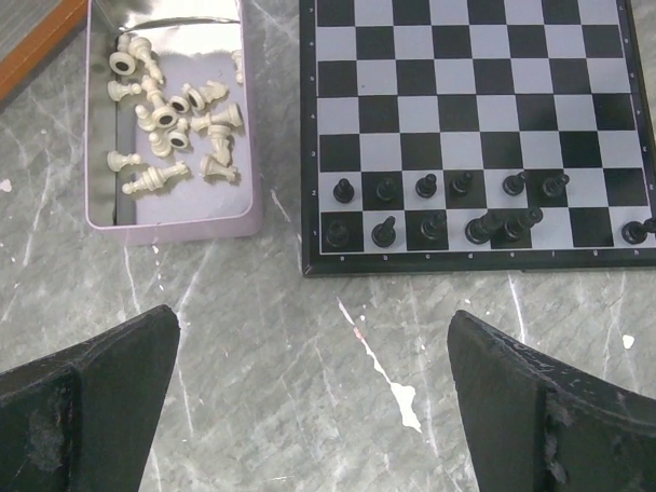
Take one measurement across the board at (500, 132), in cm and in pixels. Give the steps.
Real size ~ 27.8 cm
Edge pixels: (302, 138), (651, 129)
Size in pixels = sqrt((651 - 302)**2 + (138 - 129)**2) = 349 px
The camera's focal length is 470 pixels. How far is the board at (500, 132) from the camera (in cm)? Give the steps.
Distance from the camera = focal length * real size / size in pixels = 470 * 27.8 / 349 = 37.4 cm
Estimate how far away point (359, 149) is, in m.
0.36
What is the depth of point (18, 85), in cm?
38.7
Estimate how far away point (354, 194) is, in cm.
35.3
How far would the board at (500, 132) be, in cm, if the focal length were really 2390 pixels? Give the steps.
Distance from the camera = focal length * real size / size in pixels = 2390 * 27.8 / 349 = 190.4 cm
